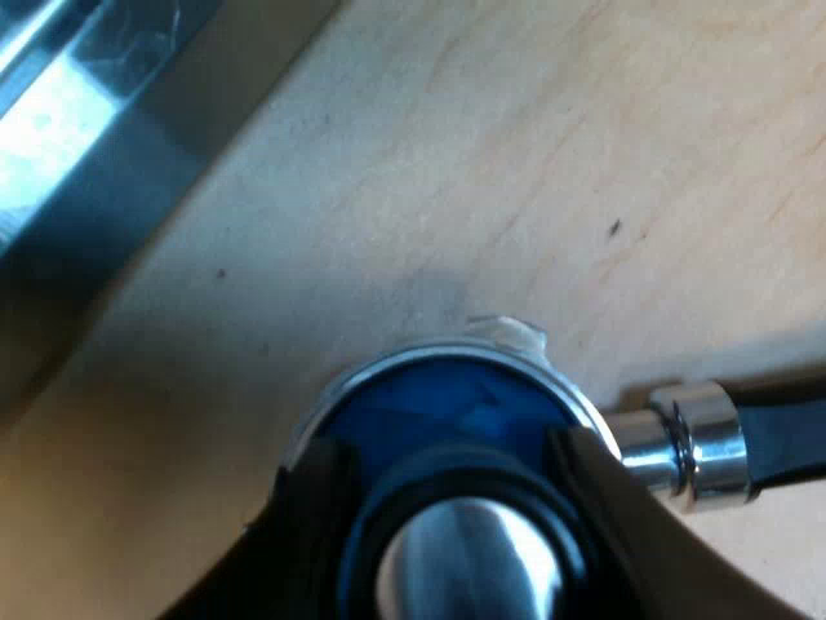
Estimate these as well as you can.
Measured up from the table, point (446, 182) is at 0.0 cm.
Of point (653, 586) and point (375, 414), point (375, 414) is lower.
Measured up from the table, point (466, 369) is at 2.0 cm.
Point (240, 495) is 0.0 cm above the table.
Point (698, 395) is 1.7 cm above the table.
